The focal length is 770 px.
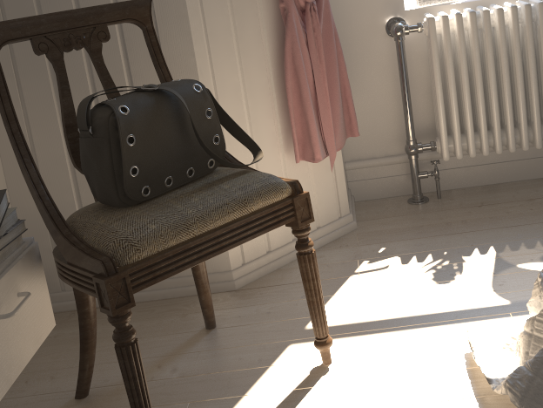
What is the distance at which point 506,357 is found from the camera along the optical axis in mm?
1685

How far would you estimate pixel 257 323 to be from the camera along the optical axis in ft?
7.01

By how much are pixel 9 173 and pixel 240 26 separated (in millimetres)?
794

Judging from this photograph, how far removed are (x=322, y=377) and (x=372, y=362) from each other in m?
0.12

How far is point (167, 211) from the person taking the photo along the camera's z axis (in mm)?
1599

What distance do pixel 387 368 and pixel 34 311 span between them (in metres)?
0.78

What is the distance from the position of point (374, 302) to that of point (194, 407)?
580 millimetres

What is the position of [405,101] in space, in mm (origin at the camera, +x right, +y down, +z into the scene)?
(476, -362, 2695)

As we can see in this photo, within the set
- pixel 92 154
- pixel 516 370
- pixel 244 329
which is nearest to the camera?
pixel 516 370

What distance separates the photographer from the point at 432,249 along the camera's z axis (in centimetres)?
240

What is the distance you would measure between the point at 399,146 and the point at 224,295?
0.94 meters

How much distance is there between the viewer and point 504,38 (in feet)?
8.33

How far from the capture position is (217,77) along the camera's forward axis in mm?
2216

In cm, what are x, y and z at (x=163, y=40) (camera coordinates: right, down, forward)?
(-31, -46, 215)

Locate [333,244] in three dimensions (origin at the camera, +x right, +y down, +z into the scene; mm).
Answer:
(206, 132, 2568)

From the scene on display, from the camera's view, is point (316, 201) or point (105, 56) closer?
point (105, 56)

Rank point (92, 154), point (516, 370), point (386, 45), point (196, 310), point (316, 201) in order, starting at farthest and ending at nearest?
1. point (386, 45)
2. point (316, 201)
3. point (196, 310)
4. point (92, 154)
5. point (516, 370)

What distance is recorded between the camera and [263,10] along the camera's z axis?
2283 mm

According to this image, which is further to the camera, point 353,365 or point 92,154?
point 353,365

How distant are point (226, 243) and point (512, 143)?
1413 millimetres

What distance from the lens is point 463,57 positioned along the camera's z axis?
2.57 m

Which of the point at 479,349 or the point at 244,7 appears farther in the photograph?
the point at 244,7

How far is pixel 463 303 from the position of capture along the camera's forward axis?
204cm
